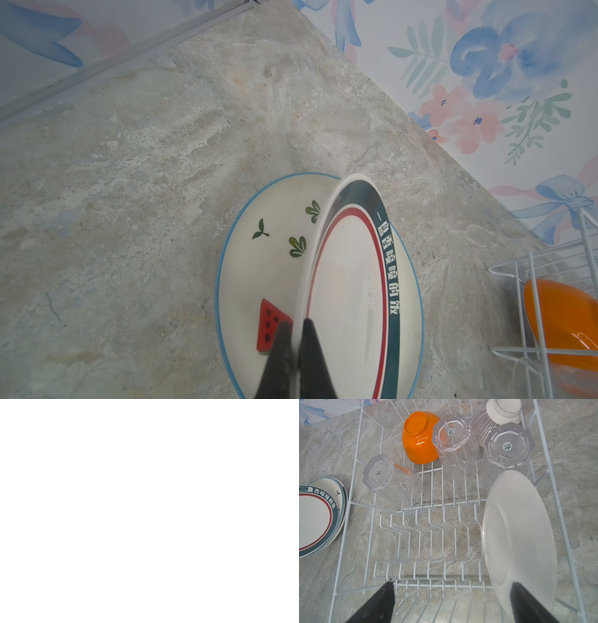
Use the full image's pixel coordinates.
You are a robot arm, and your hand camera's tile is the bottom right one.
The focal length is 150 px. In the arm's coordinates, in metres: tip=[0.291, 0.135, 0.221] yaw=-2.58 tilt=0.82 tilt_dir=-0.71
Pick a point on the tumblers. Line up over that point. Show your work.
Tumblers: at (456, 444)
Spot straight below the gripper: (483, 567)
Gap right in the image ≈ -0.020 m
Gap up in the image ≈ 0.177 m
Image right, in the arm's axes = (cos(yaw), sin(yaw)) = (cos(-2.58), sin(-2.58)) = (-0.846, -0.533)
Image up, in the arm's axes = (-sin(yaw), cos(yaw)) = (0.533, -0.846)
Move = gap right × image right + gap up × image up = -0.020 × (-0.846, -0.533) + 0.177 × (0.533, -0.846) = (0.111, -0.139) m
New position = tip + move = (0.291, 0.135) + (0.111, -0.139) = (0.402, -0.004) m
Length of the move = √(0.111² + (-0.139)²) = 0.178 m
Already lined up (within 0.02 m)? 0.178 ≥ 0.02, so no
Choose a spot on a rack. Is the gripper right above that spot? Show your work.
Rack: at (350, 502)
Spot straight below the gripper: (483, 567)
Gap right in the image ≈ -0.222 m
Gap up in the image ≈ 0.107 m
Image right, in the arm's axes = (cos(yaw), sin(yaw)) = (cos(-2.58), sin(-2.58)) = (-0.846, -0.533)
Image up, in the arm's axes = (-sin(yaw), cos(yaw)) = (0.533, -0.846)
Move = gap right × image right + gap up × image up = -0.222 × (-0.846, -0.533) + 0.107 × (0.533, -0.846) = (0.245, 0.028) m
New position = tip + move = (0.291, 0.135) + (0.245, 0.028) = (0.536, 0.163) m
Length of the move = √(0.245² + 0.028²) = 0.247 m
Lined up (within 0.02 m)? 0.247 ≥ 0.02, so no
